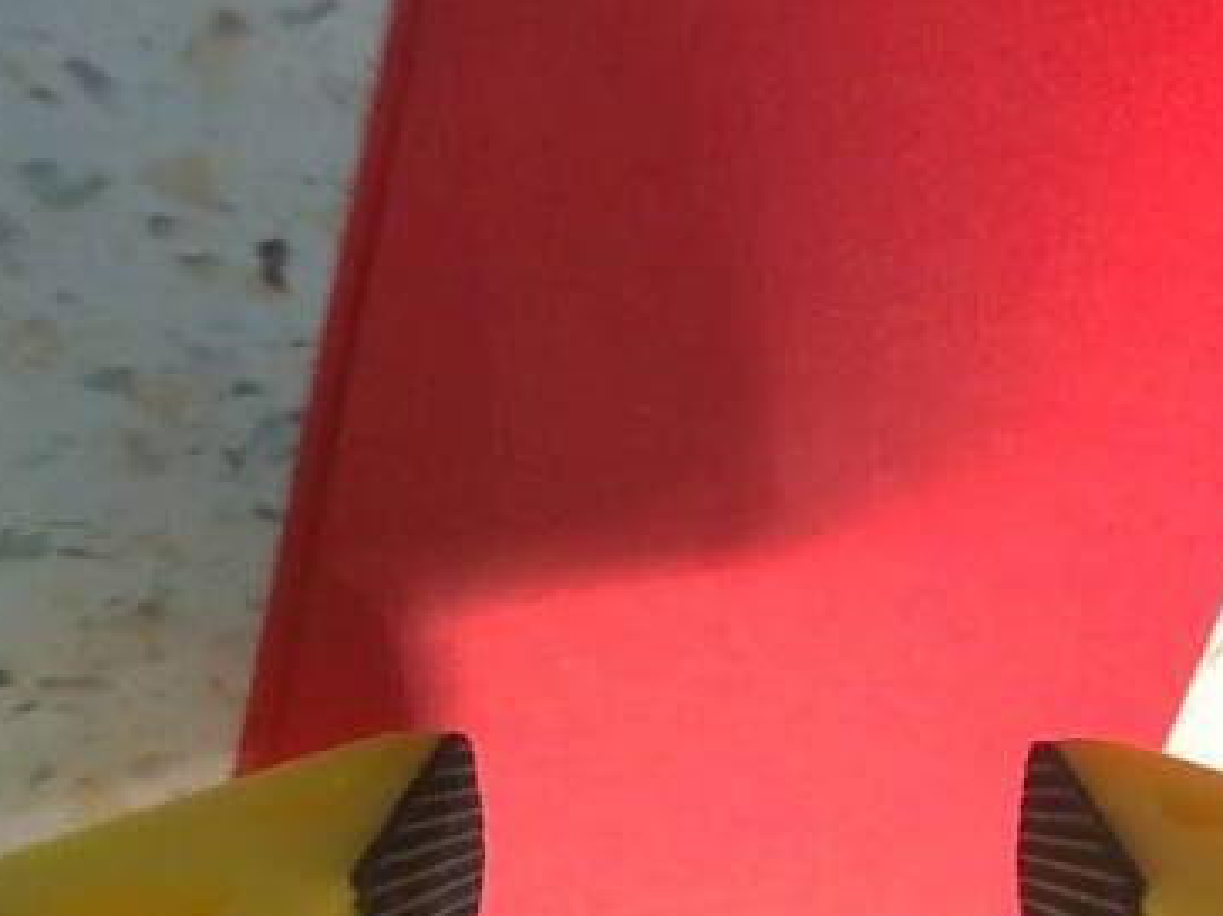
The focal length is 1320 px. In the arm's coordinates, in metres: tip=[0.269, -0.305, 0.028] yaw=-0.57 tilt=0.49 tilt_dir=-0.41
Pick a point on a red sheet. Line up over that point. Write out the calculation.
Red sheet: pixel (928, 1)
Spot straight below the gripper: (650, 663)
Gap right in the image ≈ 0.024 m
Gap up in the image ≈ 0.052 m
Image right, in the arm's axes = (cos(yaw), sin(yaw)) = (cos(-0.57), sin(-0.57)) = (0.842, -0.540)
Image up, in the arm's axes = (-sin(yaw), cos(yaw)) = (0.540, 0.842)
Move = gap right * image right + gap up * image up = 0.024 * (0.842, -0.540) + 0.052 * (0.540, 0.842) = (0.048, 0.031) m
Target = tip + move = (0.269, -0.305) + (0.048, 0.031) = (0.317, -0.274) m
Distance to move = sqrt(0.048^2 + 0.031^2) = 0.057 m
Lined up already (within 0.02 m)? 0.057 >= 0.02, so no
